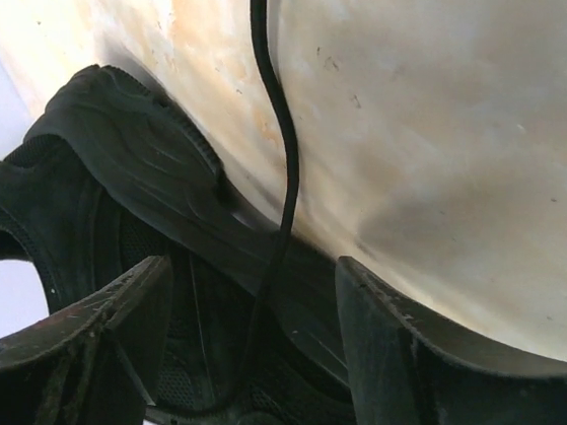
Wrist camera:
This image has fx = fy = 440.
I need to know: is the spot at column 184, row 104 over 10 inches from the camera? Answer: No
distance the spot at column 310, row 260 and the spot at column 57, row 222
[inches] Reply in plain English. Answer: Straight-line distance, the spot at column 310, row 260 to the spot at column 57, row 222: 4.2 inches.
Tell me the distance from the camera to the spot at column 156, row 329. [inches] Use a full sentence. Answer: Seen from the camera, the spot at column 156, row 329 lies at a depth of 4.9 inches.
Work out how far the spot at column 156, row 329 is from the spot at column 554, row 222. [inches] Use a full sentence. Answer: The direct distance between the spot at column 156, row 329 and the spot at column 554, row 222 works out to 4.0 inches.
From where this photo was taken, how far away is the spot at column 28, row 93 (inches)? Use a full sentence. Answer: Measured from the camera, the spot at column 28, row 93 is 23.5 inches away.
